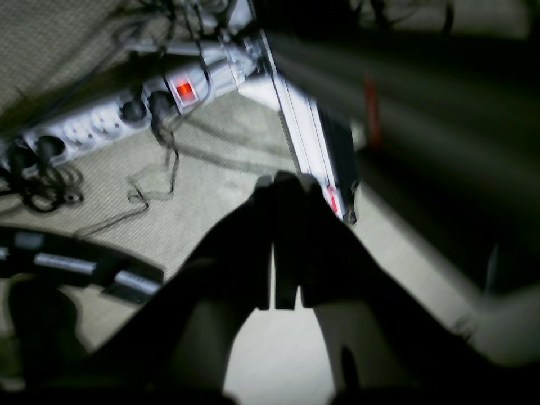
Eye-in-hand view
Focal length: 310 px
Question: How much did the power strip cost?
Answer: I can't tell from the photo what the power strip cost.

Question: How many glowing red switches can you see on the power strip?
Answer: There is one glowing red switch.

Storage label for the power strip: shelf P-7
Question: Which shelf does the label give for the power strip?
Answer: Shelf P-7

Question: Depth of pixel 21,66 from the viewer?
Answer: 0.360 m

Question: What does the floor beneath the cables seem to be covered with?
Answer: Carpet or woven fabric

